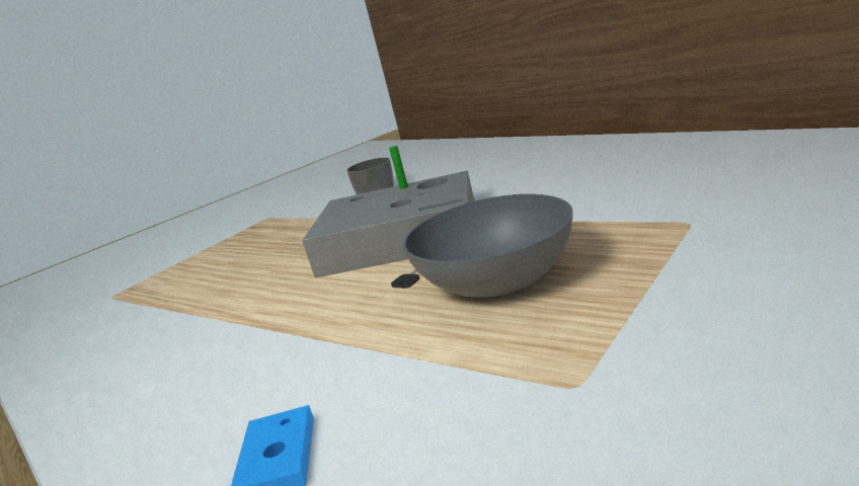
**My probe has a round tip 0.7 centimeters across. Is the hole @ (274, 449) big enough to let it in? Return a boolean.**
true

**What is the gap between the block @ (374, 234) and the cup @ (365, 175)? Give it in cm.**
10.0

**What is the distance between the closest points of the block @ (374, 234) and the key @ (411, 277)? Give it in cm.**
2.0

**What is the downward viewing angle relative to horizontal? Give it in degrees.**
20

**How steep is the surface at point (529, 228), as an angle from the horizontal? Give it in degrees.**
55

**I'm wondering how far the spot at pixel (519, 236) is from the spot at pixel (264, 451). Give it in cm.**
31.1

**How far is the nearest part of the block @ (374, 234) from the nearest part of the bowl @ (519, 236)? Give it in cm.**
1.9

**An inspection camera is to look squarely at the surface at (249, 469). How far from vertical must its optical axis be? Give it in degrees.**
0

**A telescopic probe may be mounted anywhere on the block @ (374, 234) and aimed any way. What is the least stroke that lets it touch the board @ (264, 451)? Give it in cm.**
25.5

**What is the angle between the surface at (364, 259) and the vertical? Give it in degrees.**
0

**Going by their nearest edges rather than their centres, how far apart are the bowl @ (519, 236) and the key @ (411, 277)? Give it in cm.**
2.8

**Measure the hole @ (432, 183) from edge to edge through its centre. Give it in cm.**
3.9

